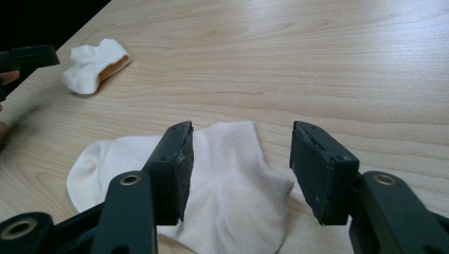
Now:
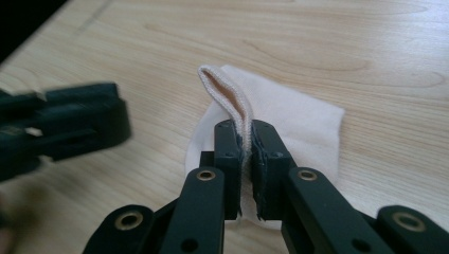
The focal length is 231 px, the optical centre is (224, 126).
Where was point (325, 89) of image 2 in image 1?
[191, 47]
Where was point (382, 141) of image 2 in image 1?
[209, 61]
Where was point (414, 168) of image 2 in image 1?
[219, 68]
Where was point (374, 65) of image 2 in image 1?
[218, 31]
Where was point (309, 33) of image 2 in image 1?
[193, 24]
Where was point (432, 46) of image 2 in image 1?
[247, 16]
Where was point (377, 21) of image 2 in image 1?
[227, 11]
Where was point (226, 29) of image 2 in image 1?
[152, 32]
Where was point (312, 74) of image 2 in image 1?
[188, 42]
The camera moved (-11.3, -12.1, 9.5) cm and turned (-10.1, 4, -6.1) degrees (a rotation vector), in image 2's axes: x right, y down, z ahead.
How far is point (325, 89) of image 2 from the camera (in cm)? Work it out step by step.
Same point in image 1: (191, 47)
Lens distortion: small
Without the rotation = (191, 47) rotated by (10.1, -4, 6.1) degrees = (183, -8)
Shift in x = 183 - 325 = -142 px
Pixels from centre = 183 - 224 = -41 px
Depth = (focal length · move right - pixels from centre · move ahead) / shift = (231 · (-11.3) - (-41) · 9.5) / (-142) = (-2610.3 - (-389.5)) / (-142) = -2220.8 / (-142) = 15.6 cm
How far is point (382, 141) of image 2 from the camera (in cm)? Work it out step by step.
Same point in image 1: (209, 61)
Lens distortion: small
Without the rotation = (209, 61) rotated by (10.1, -4, 6.1) degrees = (201, 11)
Shift in x = 201 - 382 = -181 px
Pixels from centre = 201 - 224 = -23 px
Depth = (focal length · move right - pixels from centre · move ahead) / shift = (231 · (-11.3) - (-23) · 9.5) / (-181) = (-2610.3 - (-218.5)) / (-181) = -2391.8 / (-181) = 13.2 cm
